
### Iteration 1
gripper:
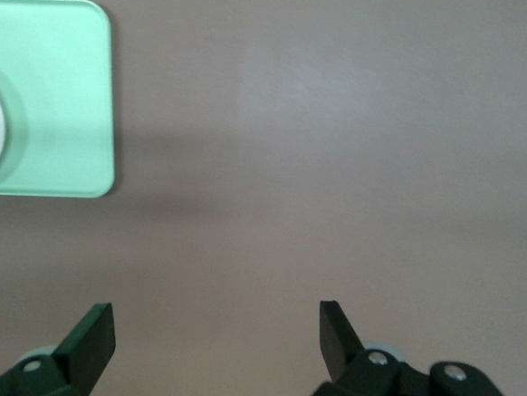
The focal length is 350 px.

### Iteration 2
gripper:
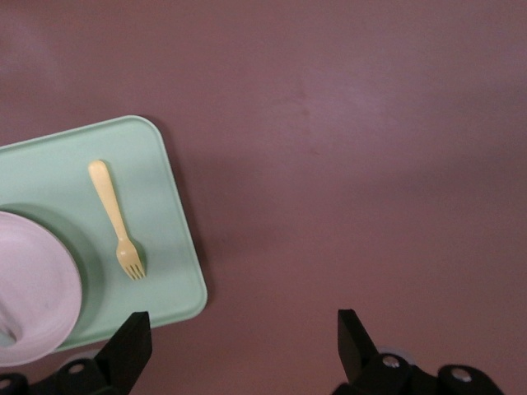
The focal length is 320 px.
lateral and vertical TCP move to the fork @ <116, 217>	172 mm left / 9 mm up
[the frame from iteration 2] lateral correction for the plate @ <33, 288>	Left
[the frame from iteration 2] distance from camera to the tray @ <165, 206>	399 mm
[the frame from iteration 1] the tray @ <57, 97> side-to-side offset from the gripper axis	240 mm left
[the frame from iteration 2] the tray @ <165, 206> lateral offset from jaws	112 mm left
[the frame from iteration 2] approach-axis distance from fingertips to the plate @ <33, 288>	234 mm
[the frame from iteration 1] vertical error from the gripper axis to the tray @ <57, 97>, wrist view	136 mm up
